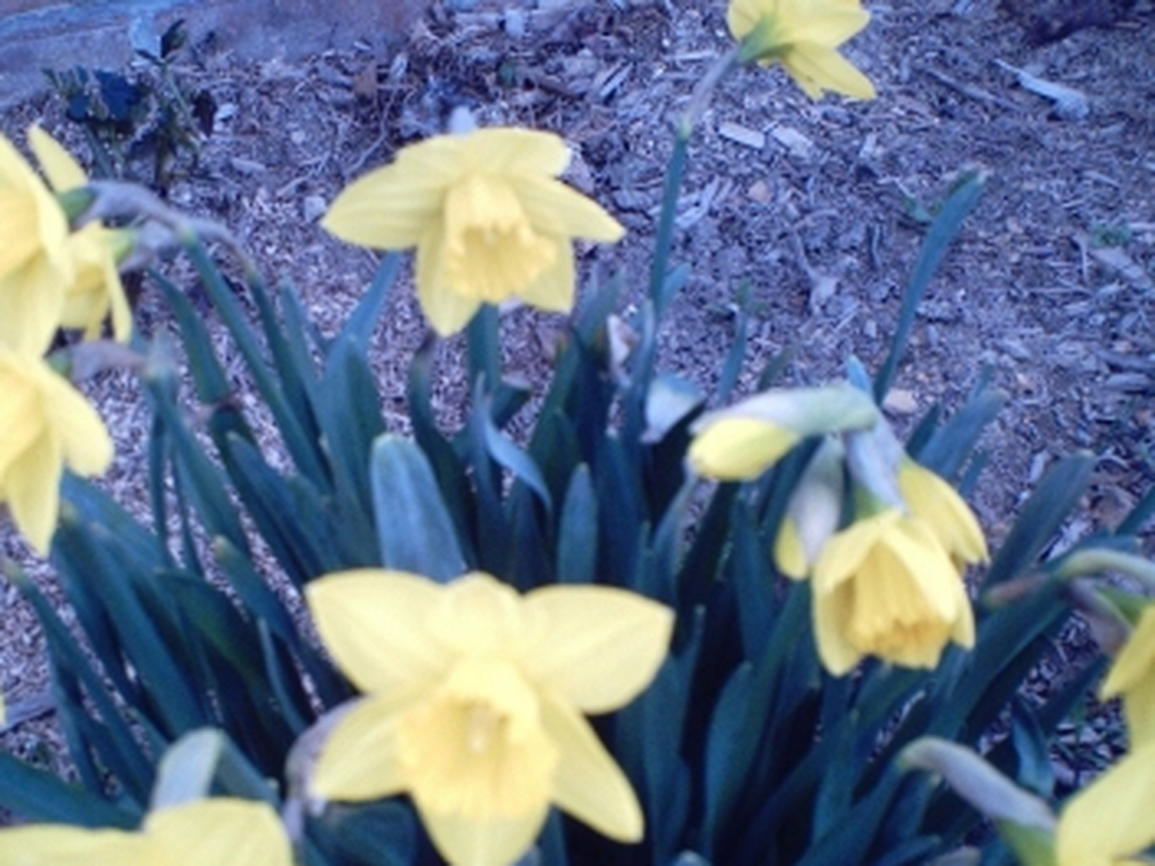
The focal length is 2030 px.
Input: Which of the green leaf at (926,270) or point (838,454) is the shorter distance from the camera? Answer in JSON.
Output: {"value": "point (838,454)"}
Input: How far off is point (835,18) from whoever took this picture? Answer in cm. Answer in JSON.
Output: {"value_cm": 54.9}
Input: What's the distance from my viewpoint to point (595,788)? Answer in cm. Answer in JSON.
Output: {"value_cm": 40.2}
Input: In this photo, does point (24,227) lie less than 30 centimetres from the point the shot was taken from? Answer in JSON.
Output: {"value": false}
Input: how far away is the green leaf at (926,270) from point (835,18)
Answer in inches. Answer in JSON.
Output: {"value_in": 2.9}
